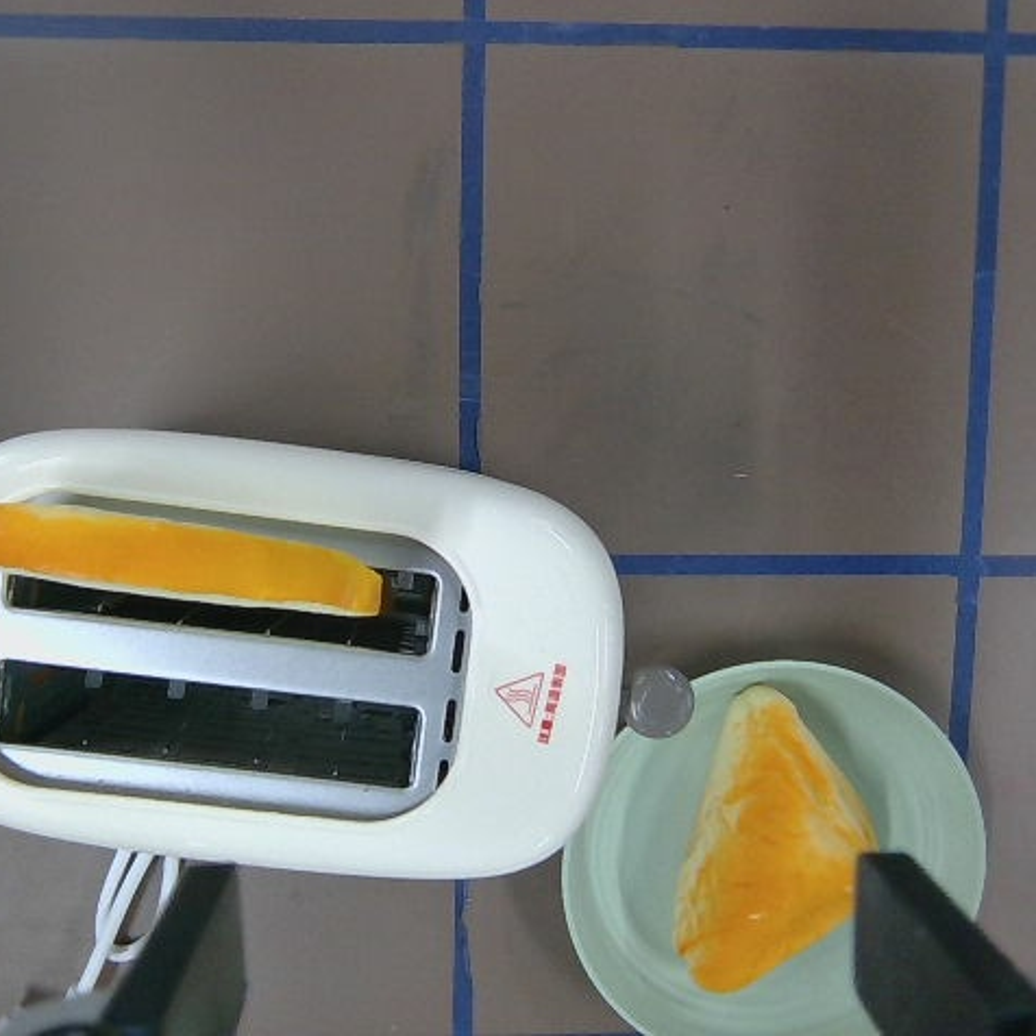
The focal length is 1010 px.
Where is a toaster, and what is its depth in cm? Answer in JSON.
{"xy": [425, 736], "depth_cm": 31.2}
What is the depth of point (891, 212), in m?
0.462
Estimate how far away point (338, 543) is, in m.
0.309
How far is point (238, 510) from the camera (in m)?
0.303
